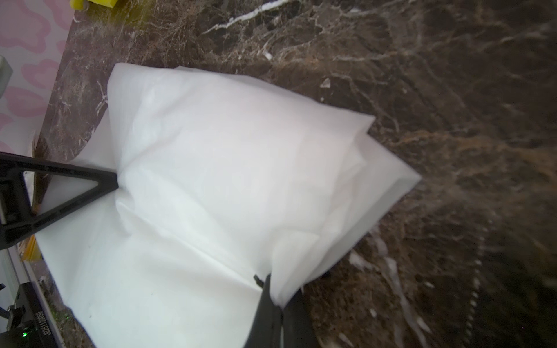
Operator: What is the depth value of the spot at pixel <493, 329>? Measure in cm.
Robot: It's about 8 cm away.
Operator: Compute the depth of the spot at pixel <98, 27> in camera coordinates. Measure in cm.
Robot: 31 cm.
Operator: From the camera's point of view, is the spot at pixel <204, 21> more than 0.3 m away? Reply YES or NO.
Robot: NO
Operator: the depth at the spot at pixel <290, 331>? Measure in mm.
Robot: The camera is 64 mm from the spot at pixel <290, 331>.
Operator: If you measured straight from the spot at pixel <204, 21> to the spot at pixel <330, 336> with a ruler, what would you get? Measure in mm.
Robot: They're about 256 mm apart.
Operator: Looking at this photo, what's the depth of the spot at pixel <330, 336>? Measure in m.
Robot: I'd estimate 0.11 m.
